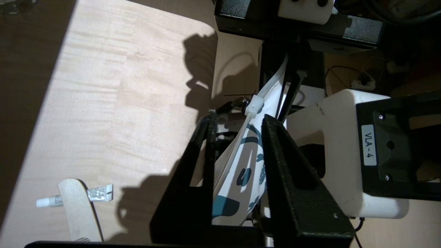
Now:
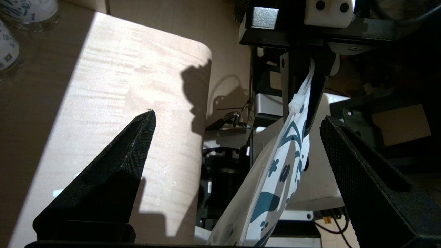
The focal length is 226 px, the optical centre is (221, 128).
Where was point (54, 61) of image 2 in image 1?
[35, 49]
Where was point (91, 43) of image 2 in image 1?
[76, 27]
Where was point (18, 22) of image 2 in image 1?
out of view
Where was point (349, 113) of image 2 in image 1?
[380, 116]
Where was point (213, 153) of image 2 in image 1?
[222, 137]
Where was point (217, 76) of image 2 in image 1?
[226, 55]
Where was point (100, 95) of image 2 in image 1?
[88, 88]
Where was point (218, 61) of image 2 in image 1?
[229, 37]
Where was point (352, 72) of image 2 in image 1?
[375, 49]
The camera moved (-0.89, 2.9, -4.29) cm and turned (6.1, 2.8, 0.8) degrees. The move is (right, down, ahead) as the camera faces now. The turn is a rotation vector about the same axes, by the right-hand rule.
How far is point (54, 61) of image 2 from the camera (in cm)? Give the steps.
Match in image 1: (35, 49)
Lens distortion: small
Corrected for the turn = (35, 49) rotated by (-6.1, -2.8, -0.8) degrees = (21, 75)
Shift in x = 21 − 54 = -33 px
Pixels from centre = 21 − 221 = -200 px
Depth = (focal length × move right − pixels from centre × move ahead) / shift = (226 × (-0.89) − (-200) × (-4.29)) / (-33) = (-201.14 − 858) / (-33) = -1059.14 / (-33) = 32.1 cm
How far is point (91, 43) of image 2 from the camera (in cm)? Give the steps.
Match in image 1: (76, 27)
Lens distortion: small
Corrected for the turn = (76, 27) rotated by (-6.1, -2.8, -0.8) degrees = (65, 54)
Shift in x = 65 − 91 = -26 px
Pixels from centre = 65 − 221 = -156 px
Depth = (focal length × move right − pixels from centre × move ahead) / shift = (226 × (-0.89) − (-156) × (-4.29)) / (-26) = (-201.14 − 669.24) / (-26) = -870.38 / (-26) = 33.5 cm
